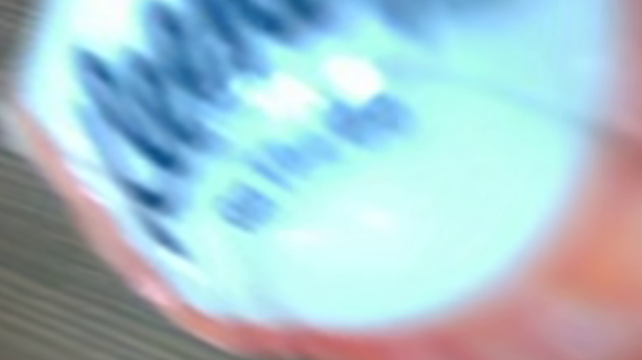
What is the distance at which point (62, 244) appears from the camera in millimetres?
111

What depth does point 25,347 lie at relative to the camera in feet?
0.47

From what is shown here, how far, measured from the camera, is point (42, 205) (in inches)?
4.18

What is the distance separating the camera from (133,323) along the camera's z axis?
4.68 inches

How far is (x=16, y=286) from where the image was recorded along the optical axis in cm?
12.7

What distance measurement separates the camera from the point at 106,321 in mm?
123
